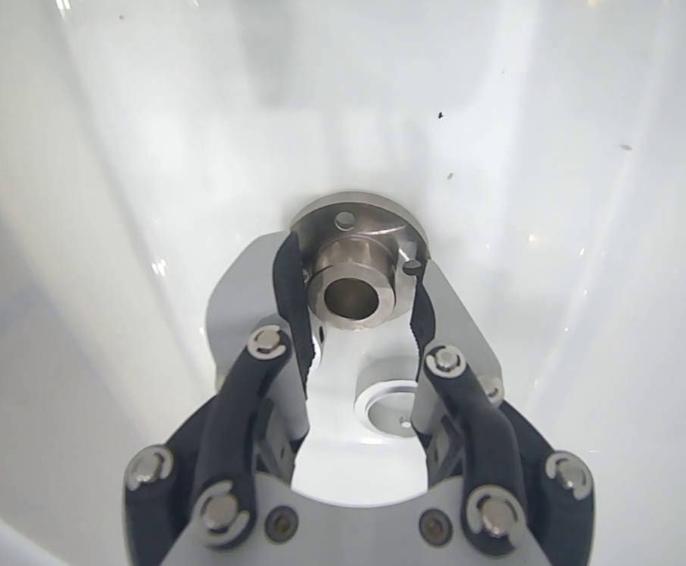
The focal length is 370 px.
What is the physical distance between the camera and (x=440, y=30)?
3.64 inches

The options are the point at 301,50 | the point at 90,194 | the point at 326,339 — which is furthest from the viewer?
the point at 326,339

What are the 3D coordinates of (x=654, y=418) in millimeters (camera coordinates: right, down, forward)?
(166, 73, 181)

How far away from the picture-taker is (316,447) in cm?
22.7

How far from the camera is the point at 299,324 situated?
11.1cm

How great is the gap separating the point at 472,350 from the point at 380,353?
0.258 feet

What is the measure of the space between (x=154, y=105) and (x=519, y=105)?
0.368 feet

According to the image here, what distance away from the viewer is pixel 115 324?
0.590 feet

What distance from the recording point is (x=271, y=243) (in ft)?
0.380

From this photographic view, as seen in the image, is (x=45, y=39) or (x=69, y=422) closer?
(x=45, y=39)

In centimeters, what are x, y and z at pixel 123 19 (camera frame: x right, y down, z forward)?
(-6.3, -7.5, 9.9)

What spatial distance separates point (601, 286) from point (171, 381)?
0.697ft

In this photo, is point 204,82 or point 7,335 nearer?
point 204,82

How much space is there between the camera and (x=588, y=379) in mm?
166

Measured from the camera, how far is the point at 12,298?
15.6 cm

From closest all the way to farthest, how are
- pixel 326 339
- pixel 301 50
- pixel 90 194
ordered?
pixel 301 50
pixel 90 194
pixel 326 339

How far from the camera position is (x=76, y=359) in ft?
0.625

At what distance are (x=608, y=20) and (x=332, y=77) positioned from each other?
75mm

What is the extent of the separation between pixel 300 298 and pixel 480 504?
7.4 centimetres

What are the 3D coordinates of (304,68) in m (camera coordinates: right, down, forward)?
(-0.011, -0.062, 0.102)

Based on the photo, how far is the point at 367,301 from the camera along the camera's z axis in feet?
0.404

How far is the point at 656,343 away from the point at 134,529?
0.194 metres

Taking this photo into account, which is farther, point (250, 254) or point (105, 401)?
point (105, 401)
